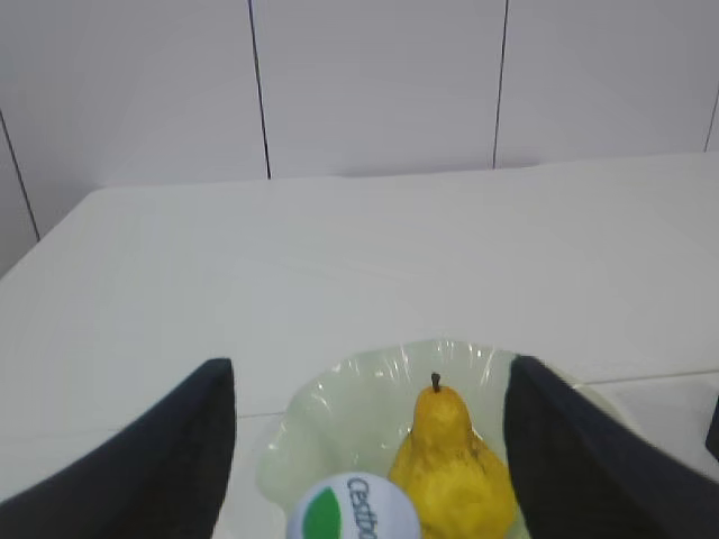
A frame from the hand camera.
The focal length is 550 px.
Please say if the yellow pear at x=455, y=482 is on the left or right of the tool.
Right, I think.
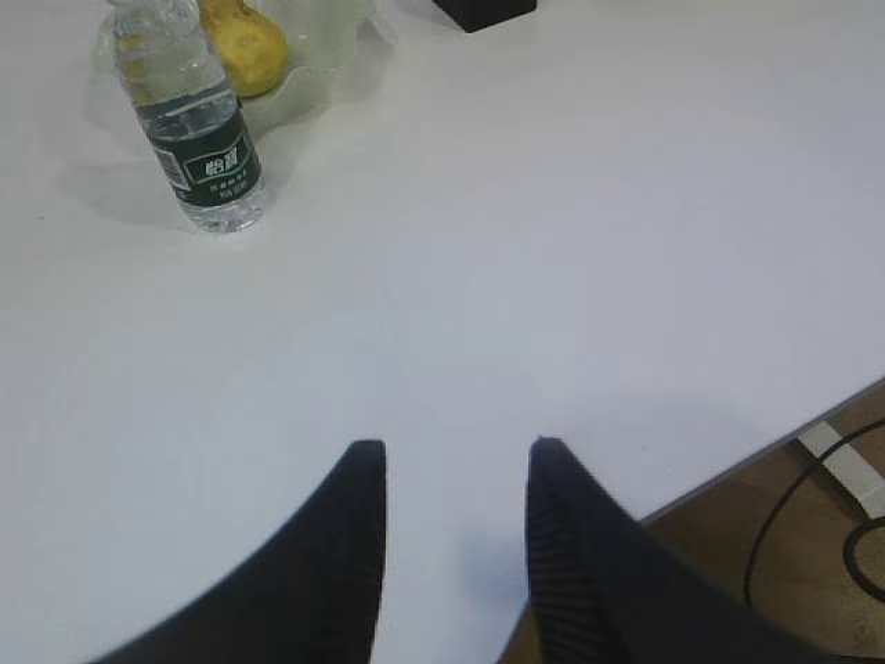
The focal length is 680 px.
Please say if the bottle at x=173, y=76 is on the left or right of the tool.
Left, I think.
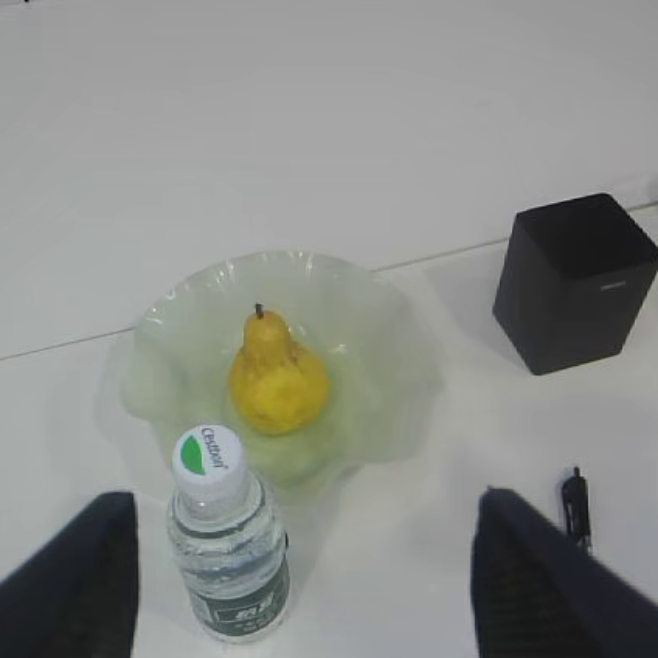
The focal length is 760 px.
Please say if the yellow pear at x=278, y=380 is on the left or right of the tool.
Left, I think.
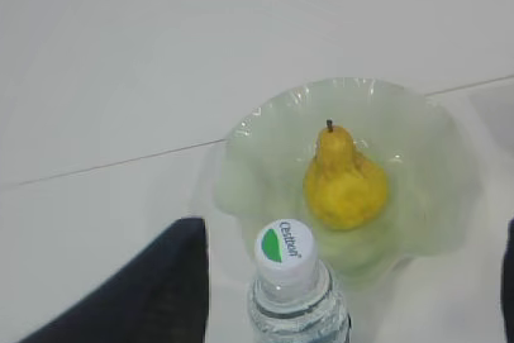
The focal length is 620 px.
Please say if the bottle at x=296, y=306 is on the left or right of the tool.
Left, I think.
